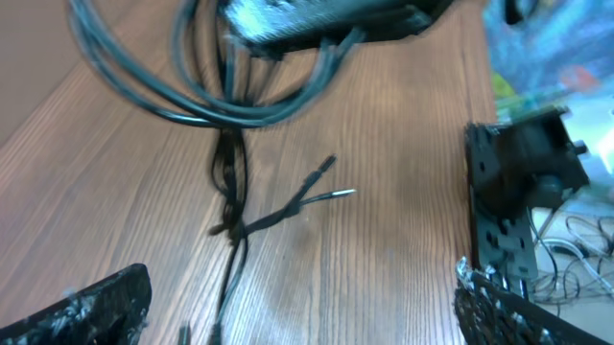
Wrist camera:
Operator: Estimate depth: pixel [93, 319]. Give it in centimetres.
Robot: Looks like 6.9 centimetres.
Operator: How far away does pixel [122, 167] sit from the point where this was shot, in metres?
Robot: 0.486 metres from the camera.
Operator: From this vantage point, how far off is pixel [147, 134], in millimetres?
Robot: Approximately 520 millimetres.
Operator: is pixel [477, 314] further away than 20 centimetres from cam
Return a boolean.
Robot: false
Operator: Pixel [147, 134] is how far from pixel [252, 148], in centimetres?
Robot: About 18.2 centimetres.
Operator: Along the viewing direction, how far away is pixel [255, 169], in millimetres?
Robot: Maybe 484 millimetres.
